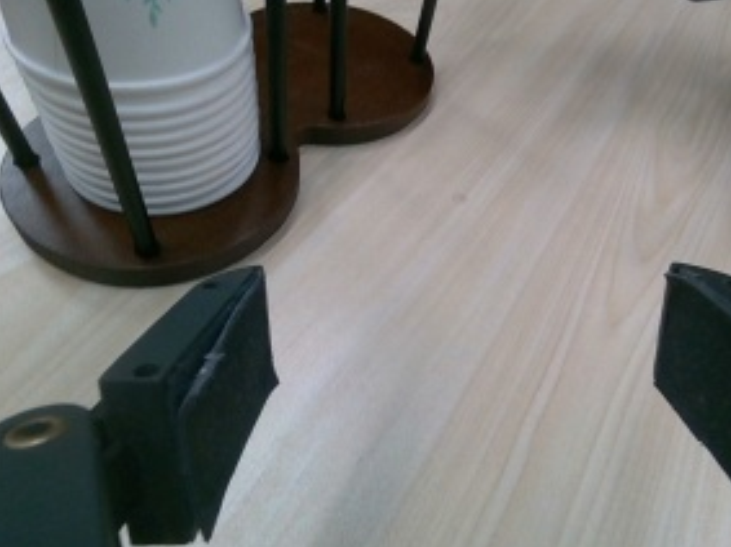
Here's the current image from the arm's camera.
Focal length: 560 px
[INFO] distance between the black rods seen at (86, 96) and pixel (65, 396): 3.6 inches
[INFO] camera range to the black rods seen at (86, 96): 5.5 inches
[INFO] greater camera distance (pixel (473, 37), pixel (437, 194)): Pixel (473, 37)
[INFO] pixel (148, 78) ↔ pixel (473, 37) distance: 8.7 inches
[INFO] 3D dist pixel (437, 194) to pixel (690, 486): 5.7 inches
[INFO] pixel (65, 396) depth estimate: 6.9 inches
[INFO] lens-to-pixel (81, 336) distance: 7.4 inches
